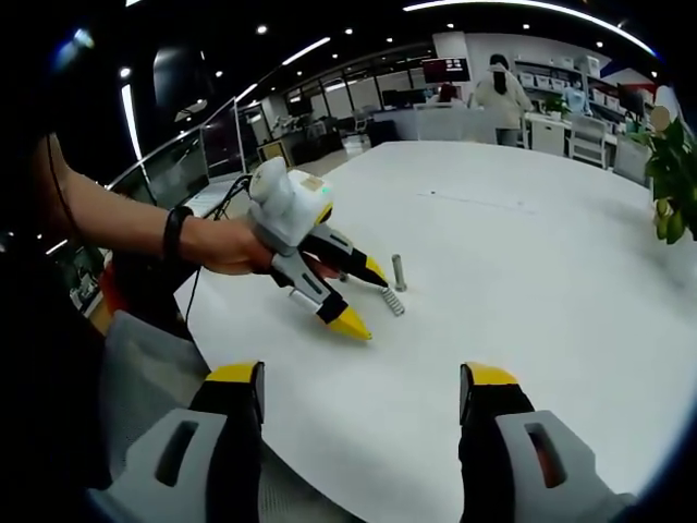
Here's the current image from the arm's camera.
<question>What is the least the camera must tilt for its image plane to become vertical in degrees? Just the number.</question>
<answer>37</answer>
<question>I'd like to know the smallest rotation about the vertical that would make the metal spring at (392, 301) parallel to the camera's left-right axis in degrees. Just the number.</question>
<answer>68</answer>
